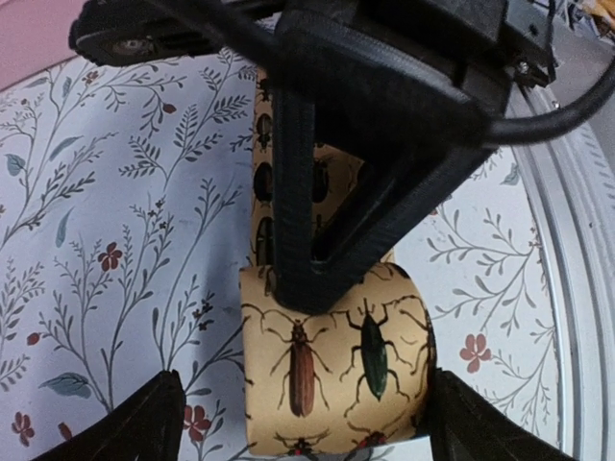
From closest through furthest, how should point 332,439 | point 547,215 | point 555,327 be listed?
point 332,439
point 555,327
point 547,215

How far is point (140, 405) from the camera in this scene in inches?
2.75

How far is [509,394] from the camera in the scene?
0.413 ft

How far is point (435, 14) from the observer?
6.0 cm

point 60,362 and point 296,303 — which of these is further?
point 60,362

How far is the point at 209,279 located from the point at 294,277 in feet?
0.21

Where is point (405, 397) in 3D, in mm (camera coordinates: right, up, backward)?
(29, -50, -84)

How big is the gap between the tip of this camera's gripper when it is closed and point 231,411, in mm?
47

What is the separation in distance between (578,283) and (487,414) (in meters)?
0.16

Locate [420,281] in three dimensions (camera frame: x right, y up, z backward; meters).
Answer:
(0.056, -0.027, -0.150)

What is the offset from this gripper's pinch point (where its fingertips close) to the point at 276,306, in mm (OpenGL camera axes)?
(-9, 28, -1)

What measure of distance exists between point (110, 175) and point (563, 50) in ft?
1.72

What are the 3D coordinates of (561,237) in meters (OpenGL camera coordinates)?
(0.167, -0.008, -0.169)

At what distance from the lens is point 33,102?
0.19m

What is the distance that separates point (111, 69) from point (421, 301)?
264 millimetres

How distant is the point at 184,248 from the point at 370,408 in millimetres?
110

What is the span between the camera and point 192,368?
125 millimetres

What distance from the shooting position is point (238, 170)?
17.1 cm

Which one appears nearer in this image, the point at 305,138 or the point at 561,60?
the point at 305,138

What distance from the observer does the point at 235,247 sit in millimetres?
152

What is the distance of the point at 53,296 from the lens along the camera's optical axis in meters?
0.13

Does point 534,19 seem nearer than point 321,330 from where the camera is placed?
Yes

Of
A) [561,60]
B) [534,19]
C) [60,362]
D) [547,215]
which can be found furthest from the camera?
[561,60]

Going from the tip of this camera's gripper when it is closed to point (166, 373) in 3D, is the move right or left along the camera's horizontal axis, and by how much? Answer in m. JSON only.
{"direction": "left", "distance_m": 0.043}

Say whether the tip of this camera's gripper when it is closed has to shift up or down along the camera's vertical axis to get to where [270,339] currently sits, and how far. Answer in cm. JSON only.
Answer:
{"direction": "up", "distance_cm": 2.0}

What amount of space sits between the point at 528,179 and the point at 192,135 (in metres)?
0.22

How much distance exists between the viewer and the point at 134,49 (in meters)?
0.10
